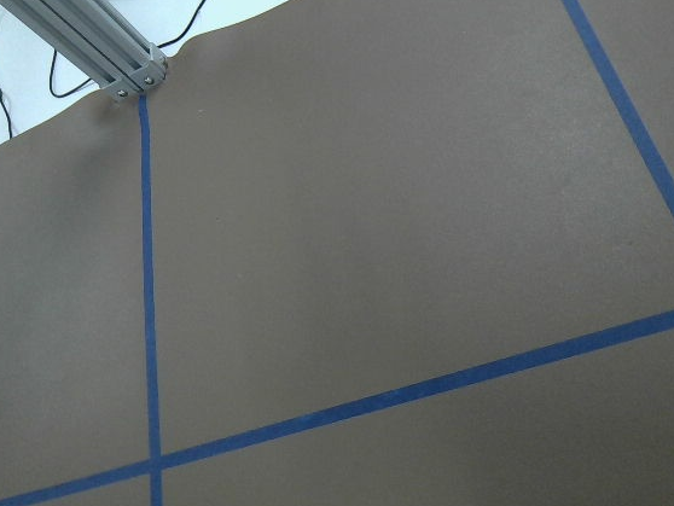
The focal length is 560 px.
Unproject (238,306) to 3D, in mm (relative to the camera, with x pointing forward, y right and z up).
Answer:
(440, -77, -42)

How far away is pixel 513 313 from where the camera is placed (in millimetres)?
353

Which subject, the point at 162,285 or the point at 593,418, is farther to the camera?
the point at 162,285

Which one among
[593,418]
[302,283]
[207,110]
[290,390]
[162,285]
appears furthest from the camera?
[207,110]

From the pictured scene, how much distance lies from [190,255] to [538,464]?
31.3 cm

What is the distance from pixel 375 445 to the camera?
0.359 metres

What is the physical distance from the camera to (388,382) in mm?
370

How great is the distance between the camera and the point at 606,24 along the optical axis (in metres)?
0.400

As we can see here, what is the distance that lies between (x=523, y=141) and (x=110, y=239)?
1.228 feet

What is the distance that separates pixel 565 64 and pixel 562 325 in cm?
19.5

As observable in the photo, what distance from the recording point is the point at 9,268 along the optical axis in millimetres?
568

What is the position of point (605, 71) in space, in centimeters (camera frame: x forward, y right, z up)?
(38.7, 19.0, 12.8)

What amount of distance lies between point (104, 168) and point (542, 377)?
45.5 centimetres

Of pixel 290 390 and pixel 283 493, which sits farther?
pixel 290 390

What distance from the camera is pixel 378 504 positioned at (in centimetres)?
34.5

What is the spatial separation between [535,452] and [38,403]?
0.406 meters

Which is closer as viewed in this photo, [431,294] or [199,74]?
[431,294]

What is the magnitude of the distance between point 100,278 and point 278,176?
19.0 cm

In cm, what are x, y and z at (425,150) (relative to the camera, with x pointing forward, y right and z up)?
(42.3, 6.8, 7.9)

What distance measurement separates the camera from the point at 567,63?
0.401 metres

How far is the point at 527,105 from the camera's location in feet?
1.319

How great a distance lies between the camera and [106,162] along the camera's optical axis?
22.33 inches

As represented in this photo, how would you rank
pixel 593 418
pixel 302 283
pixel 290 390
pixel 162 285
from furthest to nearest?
pixel 162 285 → pixel 302 283 → pixel 290 390 → pixel 593 418
